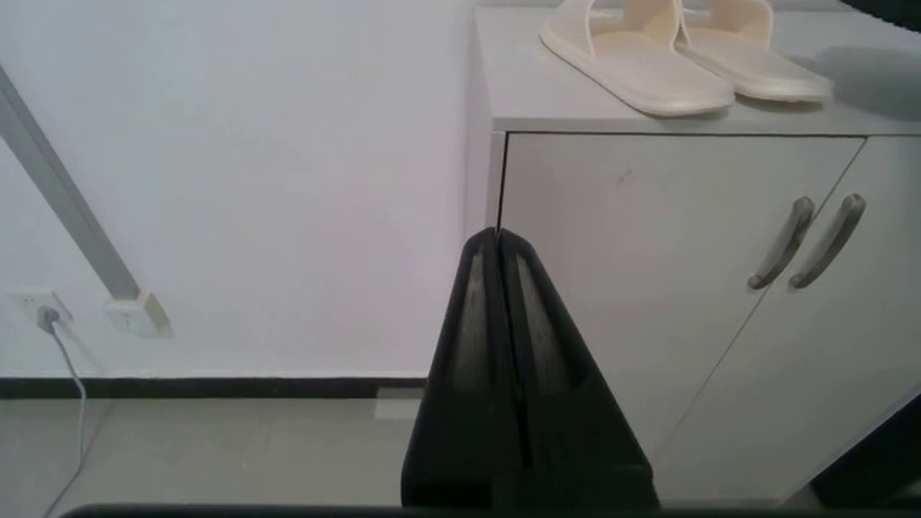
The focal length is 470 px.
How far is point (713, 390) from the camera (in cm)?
44.3
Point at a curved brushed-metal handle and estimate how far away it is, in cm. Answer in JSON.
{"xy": [803, 207], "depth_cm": 29.8}
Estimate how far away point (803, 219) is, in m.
0.300
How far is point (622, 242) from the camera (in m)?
0.317
